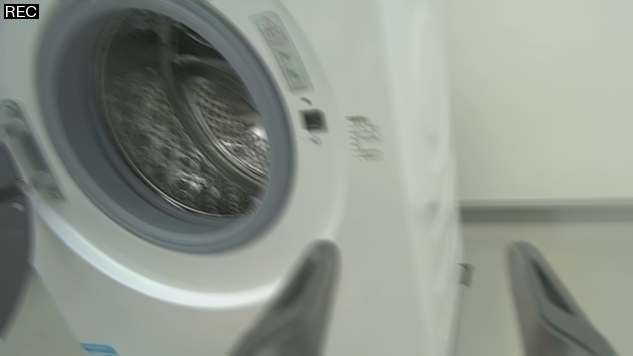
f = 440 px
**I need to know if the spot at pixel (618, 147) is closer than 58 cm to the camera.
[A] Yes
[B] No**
B

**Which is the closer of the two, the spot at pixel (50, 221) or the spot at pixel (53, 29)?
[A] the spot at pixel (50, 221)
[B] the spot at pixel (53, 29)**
B

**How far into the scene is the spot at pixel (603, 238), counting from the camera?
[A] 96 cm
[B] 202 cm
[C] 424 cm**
A

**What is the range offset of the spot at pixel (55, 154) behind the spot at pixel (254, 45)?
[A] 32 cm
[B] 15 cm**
B

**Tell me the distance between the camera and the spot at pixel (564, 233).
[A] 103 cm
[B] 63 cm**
A

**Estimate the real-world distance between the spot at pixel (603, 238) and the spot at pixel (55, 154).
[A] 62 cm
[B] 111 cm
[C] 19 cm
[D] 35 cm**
B

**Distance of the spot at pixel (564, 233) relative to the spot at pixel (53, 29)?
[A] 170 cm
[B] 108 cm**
B

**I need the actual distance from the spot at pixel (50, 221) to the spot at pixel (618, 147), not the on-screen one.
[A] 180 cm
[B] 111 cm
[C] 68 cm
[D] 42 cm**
B

